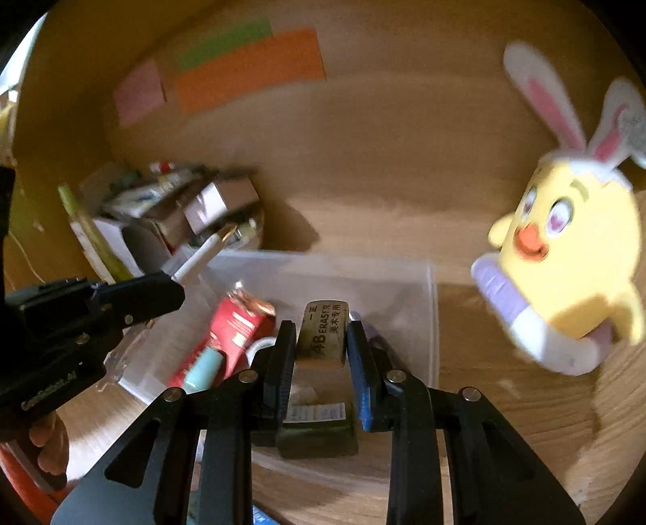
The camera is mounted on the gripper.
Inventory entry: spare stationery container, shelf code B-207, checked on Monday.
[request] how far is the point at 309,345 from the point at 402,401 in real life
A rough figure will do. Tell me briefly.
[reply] 6 cm
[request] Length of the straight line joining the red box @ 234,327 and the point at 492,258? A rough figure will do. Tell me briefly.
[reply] Best guess: 26 cm.
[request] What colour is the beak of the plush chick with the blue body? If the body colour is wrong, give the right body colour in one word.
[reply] Yellow
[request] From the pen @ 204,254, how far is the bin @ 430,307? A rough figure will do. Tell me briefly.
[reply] Approximately 15 cm.
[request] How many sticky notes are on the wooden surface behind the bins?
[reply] Three sticky notes
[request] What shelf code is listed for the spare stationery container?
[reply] B-207
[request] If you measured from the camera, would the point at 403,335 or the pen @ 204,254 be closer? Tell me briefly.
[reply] That's the pen @ 204,254.
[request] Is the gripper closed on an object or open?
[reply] The gripper is closed on an eraser.
